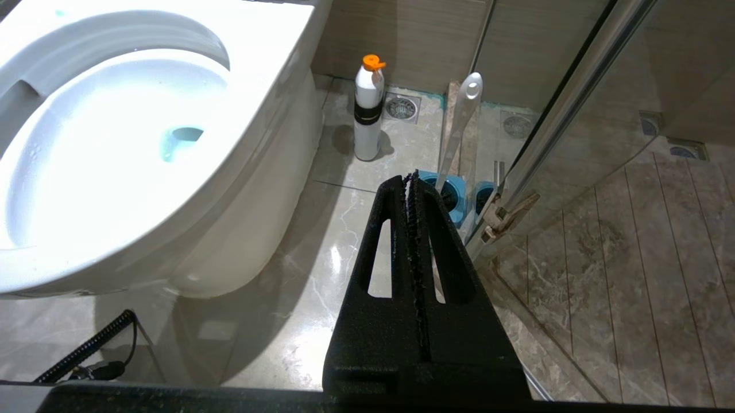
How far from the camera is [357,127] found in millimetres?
851

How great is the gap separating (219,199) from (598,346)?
2.321 ft

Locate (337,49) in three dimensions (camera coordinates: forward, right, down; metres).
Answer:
(1.021, -0.074, -0.429)

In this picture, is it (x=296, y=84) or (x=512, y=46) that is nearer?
(x=296, y=84)

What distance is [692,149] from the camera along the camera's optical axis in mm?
967

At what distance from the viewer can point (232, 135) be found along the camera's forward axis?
1.485 feet

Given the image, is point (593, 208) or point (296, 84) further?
point (593, 208)

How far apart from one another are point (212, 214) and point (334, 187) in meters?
0.43

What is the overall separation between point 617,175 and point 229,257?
0.93 m

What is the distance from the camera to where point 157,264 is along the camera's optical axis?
0.44m

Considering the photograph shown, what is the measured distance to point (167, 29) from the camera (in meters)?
0.60

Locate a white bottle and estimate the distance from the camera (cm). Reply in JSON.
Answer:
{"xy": [368, 112], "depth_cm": 81.5}

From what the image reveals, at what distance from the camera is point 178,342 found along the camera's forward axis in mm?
696

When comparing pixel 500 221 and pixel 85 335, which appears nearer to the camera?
pixel 500 221

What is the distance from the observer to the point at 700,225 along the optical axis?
842 mm

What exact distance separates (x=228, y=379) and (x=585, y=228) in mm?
802

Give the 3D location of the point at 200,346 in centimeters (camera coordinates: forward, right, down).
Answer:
(69.2, -30.5, 26.0)

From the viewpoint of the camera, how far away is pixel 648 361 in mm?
675
